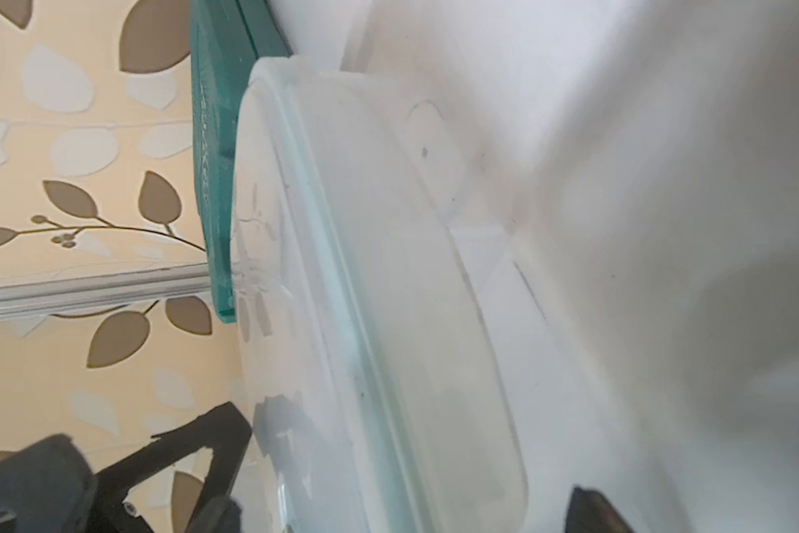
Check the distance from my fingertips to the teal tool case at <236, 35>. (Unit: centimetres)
It measures 35.6 cm.
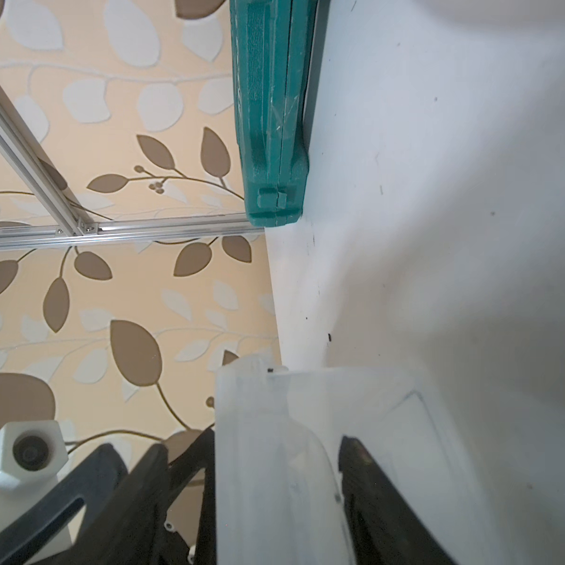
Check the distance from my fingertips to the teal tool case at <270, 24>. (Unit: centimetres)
It measures 21.4 cm.
